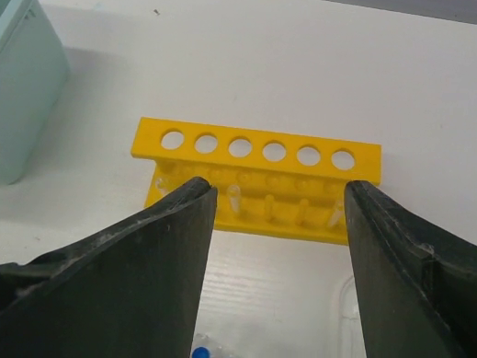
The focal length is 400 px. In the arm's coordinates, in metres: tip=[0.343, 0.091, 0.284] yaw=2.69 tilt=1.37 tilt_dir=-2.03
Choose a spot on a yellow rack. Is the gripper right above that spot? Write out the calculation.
Yellow rack: at (280, 192)
Where the gripper would land: (272, 285)
Gap right in the image ≈ 0.007 m
Gap up in the image ≈ 0.092 m
Image right, in the arm's axes = (cos(yaw), sin(yaw)) = (cos(2.69), sin(2.69)) = (-0.900, 0.436)
Image up, in the arm's axes = (-sin(yaw), cos(yaw)) = (-0.436, -0.900)
Move = gap right × image right + gap up × image up = 0.007 × (-0.900, 0.436) + 0.092 × (-0.436, -0.900) = (-0.046, -0.080) m
New position = tip + move = (0.343, 0.091) + (-0.046, -0.080) = (0.297, 0.011) m
Length of the move = √((-0.046)² + (-0.080)²) = 0.092 m
Lined up (within 0.02 m)? 0.092 ≥ 0.02, so no
